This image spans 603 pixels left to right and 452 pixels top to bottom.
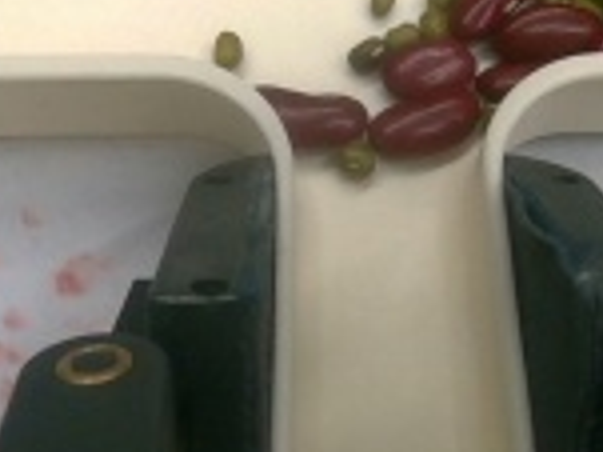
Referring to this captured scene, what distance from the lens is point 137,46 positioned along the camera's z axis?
0.389 ft

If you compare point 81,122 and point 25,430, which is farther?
point 81,122

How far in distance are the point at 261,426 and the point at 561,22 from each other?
0.067 m

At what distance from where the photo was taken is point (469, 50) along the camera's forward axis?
0.360 feet

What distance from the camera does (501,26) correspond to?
11.0cm

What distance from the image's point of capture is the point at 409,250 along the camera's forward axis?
0.101 meters

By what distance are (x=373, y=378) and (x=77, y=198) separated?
0.051 metres

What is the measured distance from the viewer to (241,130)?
10.0cm

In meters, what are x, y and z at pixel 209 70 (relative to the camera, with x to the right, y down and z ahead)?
(-0.010, -0.016, 0.093)

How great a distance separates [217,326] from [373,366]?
1.37 inches

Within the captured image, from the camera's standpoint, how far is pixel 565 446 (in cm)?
7.0

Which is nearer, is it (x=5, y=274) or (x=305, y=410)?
(x=305, y=410)

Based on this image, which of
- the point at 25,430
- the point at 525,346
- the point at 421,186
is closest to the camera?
the point at 25,430

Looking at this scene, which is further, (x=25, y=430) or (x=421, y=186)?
(x=421, y=186)

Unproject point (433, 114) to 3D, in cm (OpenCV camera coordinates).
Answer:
(1.6, -1.3, 10.5)

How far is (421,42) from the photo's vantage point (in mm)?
110

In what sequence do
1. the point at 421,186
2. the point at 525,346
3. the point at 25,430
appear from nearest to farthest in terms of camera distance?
the point at 25,430 → the point at 525,346 → the point at 421,186

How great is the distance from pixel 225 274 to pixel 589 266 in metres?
0.029

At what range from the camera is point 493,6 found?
0.111 meters

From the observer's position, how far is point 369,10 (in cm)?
12.1

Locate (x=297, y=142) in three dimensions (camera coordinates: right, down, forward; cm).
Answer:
(0.0, -1.0, 10.6)
